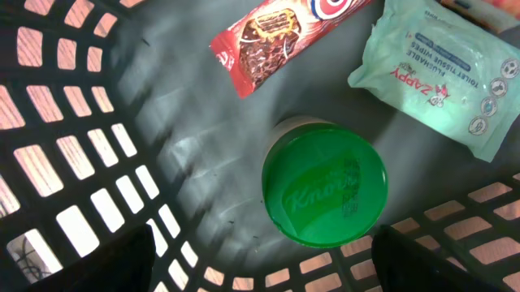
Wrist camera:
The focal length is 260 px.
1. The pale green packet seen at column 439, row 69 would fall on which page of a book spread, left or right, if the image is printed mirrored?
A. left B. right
A
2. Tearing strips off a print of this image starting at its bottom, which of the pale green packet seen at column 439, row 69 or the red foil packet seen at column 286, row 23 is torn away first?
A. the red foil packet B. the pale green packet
B
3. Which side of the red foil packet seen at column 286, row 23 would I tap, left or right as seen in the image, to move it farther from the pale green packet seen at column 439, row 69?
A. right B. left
A
